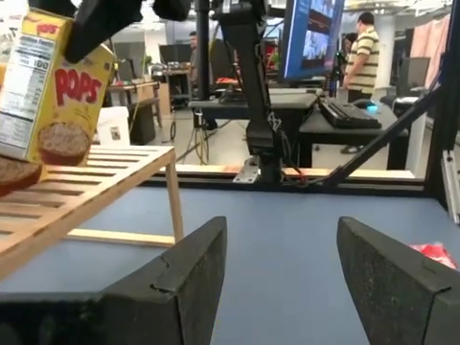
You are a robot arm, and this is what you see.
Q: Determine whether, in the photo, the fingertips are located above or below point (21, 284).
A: Above
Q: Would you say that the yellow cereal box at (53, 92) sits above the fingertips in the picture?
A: Yes
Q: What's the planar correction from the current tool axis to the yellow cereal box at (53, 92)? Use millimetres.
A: Left: 183 mm; up: 32 mm
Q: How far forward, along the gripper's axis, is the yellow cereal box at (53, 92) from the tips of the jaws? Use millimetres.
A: 174 mm
